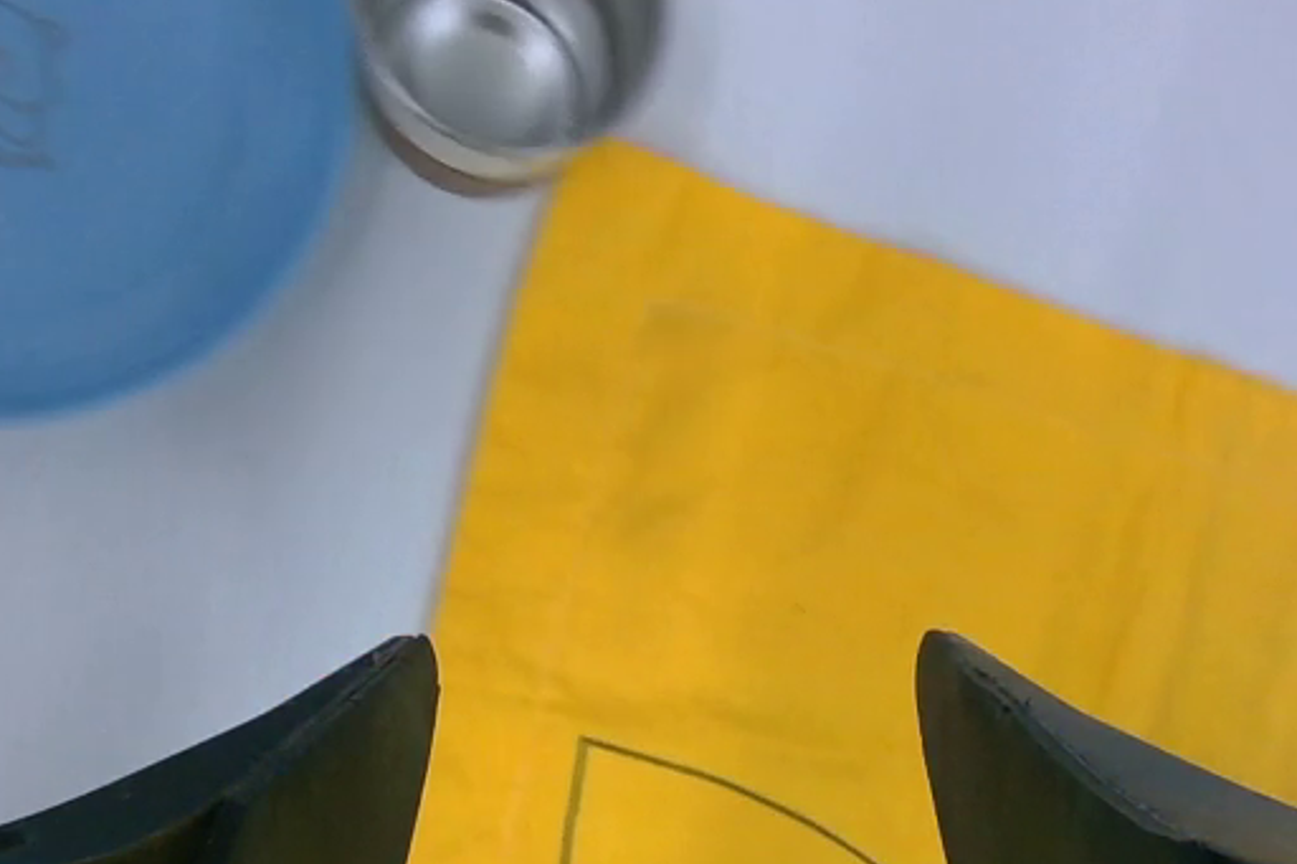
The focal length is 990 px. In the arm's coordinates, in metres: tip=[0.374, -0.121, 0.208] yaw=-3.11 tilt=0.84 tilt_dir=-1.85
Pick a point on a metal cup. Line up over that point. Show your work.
Metal cup: pixel (510, 36)
Going straight down, the gripper lands at: (495, 548)
Gap right in the picture ≈ 0.007 m
Gap up in the picture ≈ 0.164 m
Picture right, in the arm's axes = (cos(yaw), sin(yaw)) = (cos(-3.11), sin(-3.11)) = (-1.000, -0.032)
Picture up, in the arm's axes = (-sin(yaw), cos(yaw)) = (0.032, -1.000)
Move = gap right × picture right + gap up × picture up = 0.007 × (-1.000, -0.032) + 0.164 × (0.032, -1.000) = (-0.002, -0.164) m
Target = tip + move = (0.374, -0.121) + (-0.002, -0.164) = (0.372, -0.285) m
Distance to move = √((-0.002)² + (-0.164)²) = 0.164 m
Lined up to begin with (within 0.02 m)? 0.164 ≥ 0.02, so no
